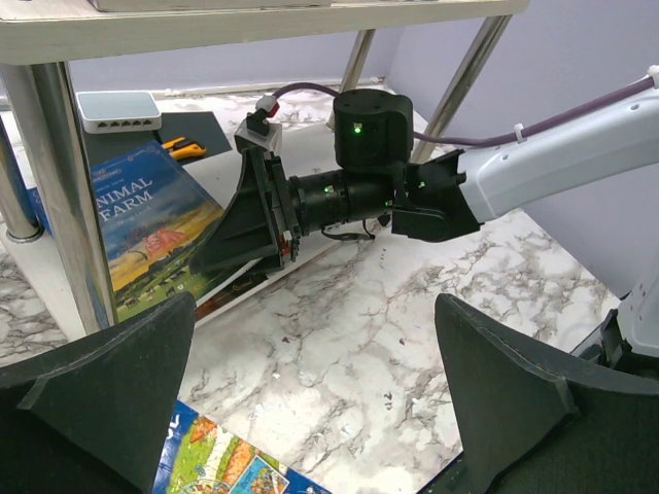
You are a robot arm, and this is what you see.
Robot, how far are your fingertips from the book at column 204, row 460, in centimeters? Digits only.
27.7
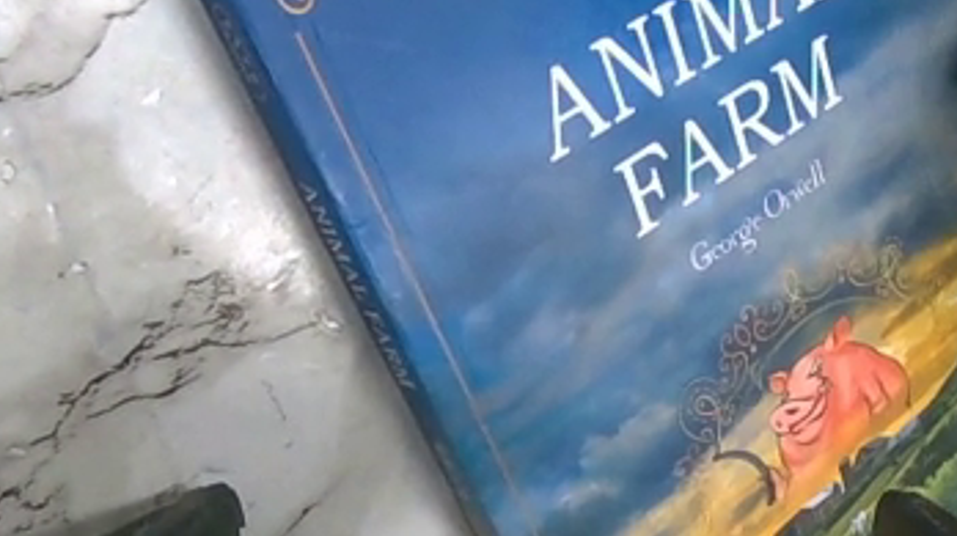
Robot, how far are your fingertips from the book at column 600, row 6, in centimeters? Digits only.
7.7
